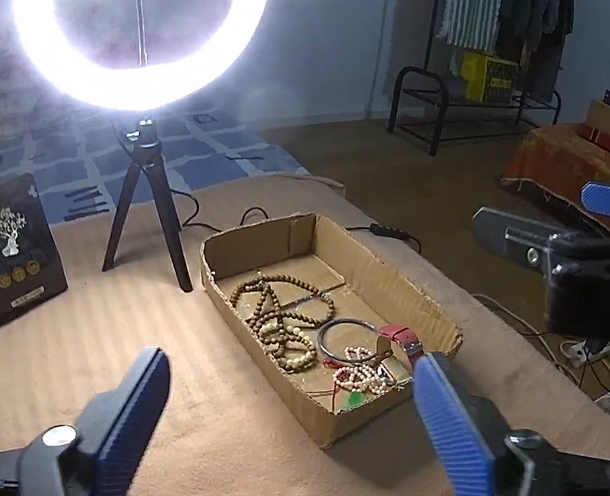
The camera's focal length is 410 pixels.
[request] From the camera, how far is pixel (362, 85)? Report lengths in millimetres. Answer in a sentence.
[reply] Looking through the camera, pixel (362, 85) is about 2160 millimetres away.
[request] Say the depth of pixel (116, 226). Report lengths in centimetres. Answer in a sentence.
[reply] In this image, the depth of pixel (116, 226) is roughly 47.7 centimetres.
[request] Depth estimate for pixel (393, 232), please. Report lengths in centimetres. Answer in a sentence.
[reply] From the viewpoint of this photo, pixel (393, 232) is 64.3 centimetres away.
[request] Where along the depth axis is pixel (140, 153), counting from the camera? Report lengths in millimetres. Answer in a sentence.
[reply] In camera coordinates, pixel (140, 153) has a depth of 429 millimetres.
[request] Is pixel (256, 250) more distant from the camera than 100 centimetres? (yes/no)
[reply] No
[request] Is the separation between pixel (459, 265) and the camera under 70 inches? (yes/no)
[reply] Yes
